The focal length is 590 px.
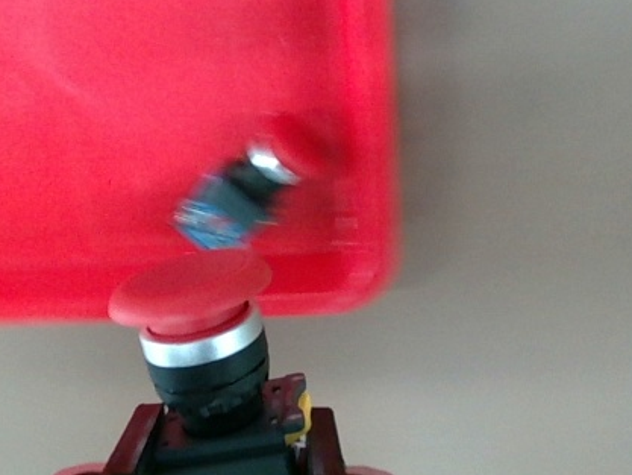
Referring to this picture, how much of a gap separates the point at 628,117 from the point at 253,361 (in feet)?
0.806

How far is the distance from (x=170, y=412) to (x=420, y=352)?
9.77 inches

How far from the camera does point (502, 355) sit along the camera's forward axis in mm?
378

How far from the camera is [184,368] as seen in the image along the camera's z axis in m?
0.138

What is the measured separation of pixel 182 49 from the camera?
287 millimetres

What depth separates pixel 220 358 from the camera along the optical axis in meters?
0.140

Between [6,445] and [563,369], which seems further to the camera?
[6,445]

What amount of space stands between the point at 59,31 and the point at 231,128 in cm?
9.9

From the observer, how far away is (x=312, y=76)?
292 millimetres

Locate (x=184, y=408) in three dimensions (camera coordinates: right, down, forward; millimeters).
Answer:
(-32, 42, 143)

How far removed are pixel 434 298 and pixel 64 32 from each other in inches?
9.94

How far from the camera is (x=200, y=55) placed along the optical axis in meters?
0.288

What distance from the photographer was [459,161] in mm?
314

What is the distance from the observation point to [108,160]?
0.318 metres

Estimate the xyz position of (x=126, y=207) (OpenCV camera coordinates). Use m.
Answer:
(-0.110, -0.018, 0.333)

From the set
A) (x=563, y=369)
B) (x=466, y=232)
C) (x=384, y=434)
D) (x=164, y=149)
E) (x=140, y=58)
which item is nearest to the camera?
(x=140, y=58)

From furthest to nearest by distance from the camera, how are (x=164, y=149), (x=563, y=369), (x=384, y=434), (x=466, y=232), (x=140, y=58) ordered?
(x=384, y=434) → (x=563, y=369) → (x=466, y=232) → (x=164, y=149) → (x=140, y=58)

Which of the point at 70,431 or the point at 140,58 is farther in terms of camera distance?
the point at 70,431

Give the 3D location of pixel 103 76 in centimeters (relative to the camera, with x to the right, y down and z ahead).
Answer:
(-11.0, -8.3, 29.4)

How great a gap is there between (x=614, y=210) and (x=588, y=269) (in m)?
0.038

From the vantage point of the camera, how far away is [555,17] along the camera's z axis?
0.277 metres

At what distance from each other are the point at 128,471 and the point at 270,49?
216mm

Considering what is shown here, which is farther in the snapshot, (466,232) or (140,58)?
(466,232)
